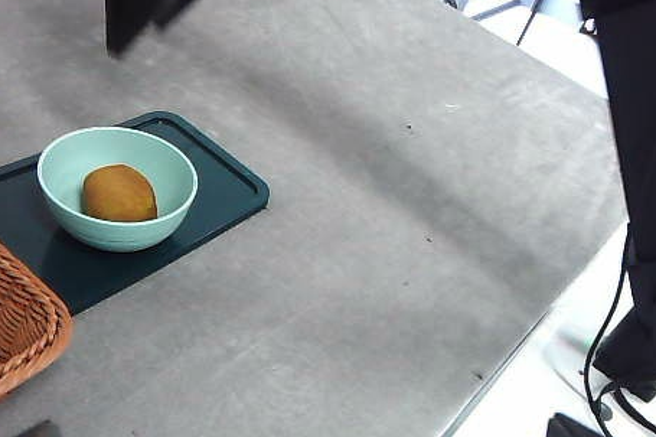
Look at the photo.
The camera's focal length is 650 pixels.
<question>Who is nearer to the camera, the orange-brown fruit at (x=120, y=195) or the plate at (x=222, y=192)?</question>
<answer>Looks like the orange-brown fruit.</answer>
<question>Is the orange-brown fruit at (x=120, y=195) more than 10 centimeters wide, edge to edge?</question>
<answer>no</answer>
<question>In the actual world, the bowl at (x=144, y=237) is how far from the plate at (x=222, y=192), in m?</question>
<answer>My estimate is 0.135 meters.</answer>
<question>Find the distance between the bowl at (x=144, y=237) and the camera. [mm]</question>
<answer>The depth is 504 millimeters.</answer>
